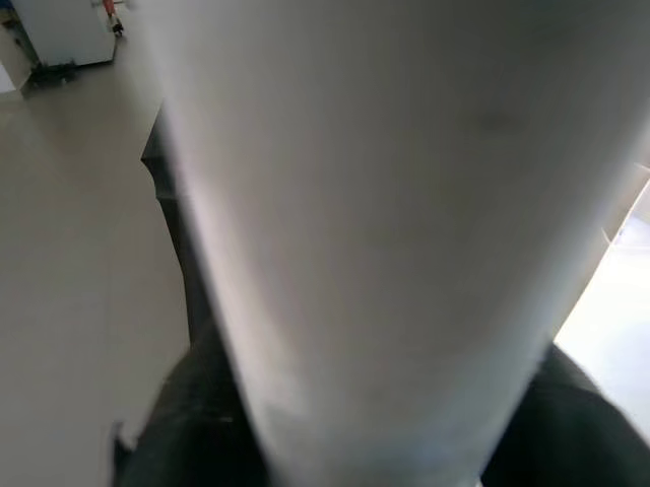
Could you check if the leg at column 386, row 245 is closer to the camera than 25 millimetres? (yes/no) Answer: No
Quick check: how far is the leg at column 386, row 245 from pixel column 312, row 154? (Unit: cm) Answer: I'd say 1.5 centimetres.
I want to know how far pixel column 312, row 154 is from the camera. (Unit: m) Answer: Maybe 0.051 metres.
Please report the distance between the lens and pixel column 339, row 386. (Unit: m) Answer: It's about 0.062 metres away.
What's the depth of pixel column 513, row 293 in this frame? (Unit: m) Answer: It's about 0.056 metres away.
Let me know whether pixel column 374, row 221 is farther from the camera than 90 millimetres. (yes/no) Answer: No
